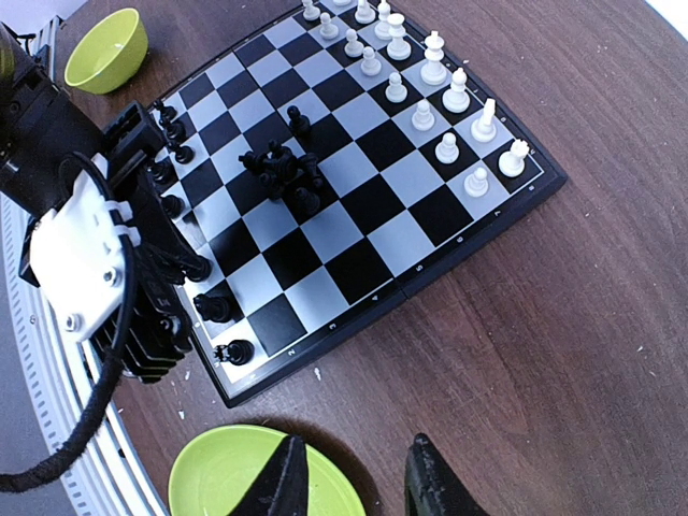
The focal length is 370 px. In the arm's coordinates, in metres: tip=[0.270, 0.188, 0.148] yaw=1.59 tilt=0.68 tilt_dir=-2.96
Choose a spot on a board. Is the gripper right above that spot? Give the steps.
Board: pixel (304, 282)
Going straight down, the gripper lands at: (384, 393)
Offset right in the image ≈ -0.049 m
Offset up in the image ≈ 0.073 m
Image right, in the arm's axes = (cos(yaw), sin(yaw)) = (cos(1.59), sin(1.59)) = (-0.019, 1.000)
Image up, in the arm's axes = (-sin(yaw), cos(yaw)) = (-1.000, -0.019)
Move = offset right × image right + offset up × image up = -0.049 × (-0.019, 1.000) + 0.073 × (-1.000, -0.019) = (-0.072, -0.050) m
Target = tip + move = (0.270, 0.188) + (-0.072, -0.050) = (0.198, 0.138) m
Length of the move = √((-0.072)² + (-0.050)²) = 0.088 m
Lined up (within 0.02 m)? 0.088 ≥ 0.02, so no
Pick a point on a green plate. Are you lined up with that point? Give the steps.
Green plate: pixel (220, 462)
Going straight down, the gripper lands at: (384, 393)
Offset right in the image ≈ -0.117 m
Offset up in the image ≈ -0.056 m
Image right, in the arm's axes = (cos(yaw), sin(yaw)) = (cos(1.59), sin(1.59)) = (-0.019, 1.000)
Image up, in the arm's axes = (-sin(yaw), cos(yaw)) = (-1.000, -0.019)
Move = offset right × image right + offset up × image up = -0.117 × (-0.019, 1.000) + (-0.056) × (-1.000, -0.019) = (0.058, -0.116) m
Target = tip + move = (0.270, 0.188) + (0.058, -0.116) = (0.328, 0.072) m
Length of the move = √(0.058² + (-0.116)²) = 0.130 m
Lined up (within 0.02 m)? 0.130 ≥ 0.02, so no
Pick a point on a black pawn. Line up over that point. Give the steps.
Black pawn: pixel (299, 124)
Going straight down, the gripper lands at: (384, 393)
Offset right in the image ≈ -0.052 m
Offset up in the image ≈ 0.186 m
Image right, in the arm's axes = (cos(yaw), sin(yaw)) = (cos(1.59), sin(1.59)) = (-0.019, 1.000)
Image up, in the arm's axes = (-sin(yaw), cos(yaw)) = (-1.000, -0.019)
Move = offset right × image right + offset up × image up = -0.052 × (-0.019, 1.000) + 0.186 × (-1.000, -0.019) = (-0.185, -0.056) m
Target = tip + move = (0.270, 0.188) + (-0.185, -0.056) = (0.085, 0.132) m
Length of the move = √((-0.185)² + (-0.056)²) = 0.193 m
Lined up before the move (within 0.02 m)? 0.193 ≥ 0.02, so no
